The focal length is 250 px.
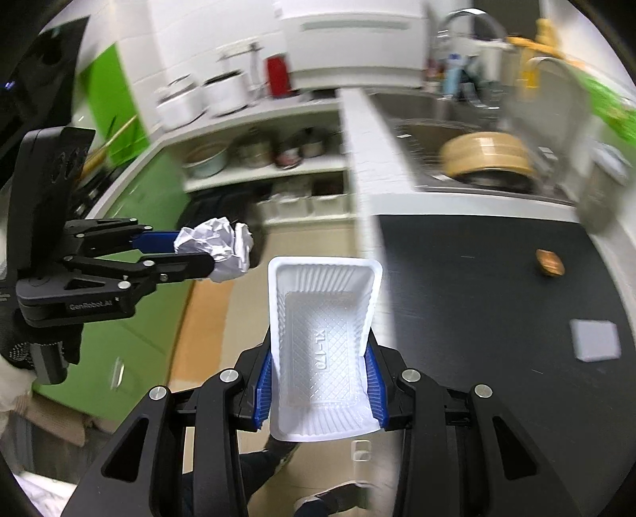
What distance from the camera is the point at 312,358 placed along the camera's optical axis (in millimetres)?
112

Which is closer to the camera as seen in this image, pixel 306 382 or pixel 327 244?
pixel 306 382

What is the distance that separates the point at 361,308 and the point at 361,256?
0.499 ft

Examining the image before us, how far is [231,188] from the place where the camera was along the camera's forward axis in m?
1.25

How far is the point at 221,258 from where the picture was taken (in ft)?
0.56

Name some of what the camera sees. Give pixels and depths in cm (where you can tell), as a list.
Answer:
- black countertop [477,318]: 19.8 cm
- flat white lid [595,340]
- brown round scrap [550,262]
- white plastic tray [322,341]: 11.5 cm

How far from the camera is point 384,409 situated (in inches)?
2.65

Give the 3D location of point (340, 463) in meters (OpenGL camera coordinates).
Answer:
(0.076, -0.741, -0.716)

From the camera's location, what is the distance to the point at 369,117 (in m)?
0.53

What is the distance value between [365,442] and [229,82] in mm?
1268

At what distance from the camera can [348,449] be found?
29.45 inches

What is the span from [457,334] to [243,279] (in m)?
1.26

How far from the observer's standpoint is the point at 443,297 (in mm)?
217

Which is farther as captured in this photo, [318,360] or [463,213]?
[463,213]

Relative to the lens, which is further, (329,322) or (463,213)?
(463,213)

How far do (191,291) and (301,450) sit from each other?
104.7 cm

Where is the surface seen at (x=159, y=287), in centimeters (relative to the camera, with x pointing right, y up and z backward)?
(-78.7, -8.8, -100.8)

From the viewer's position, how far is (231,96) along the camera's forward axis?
871mm
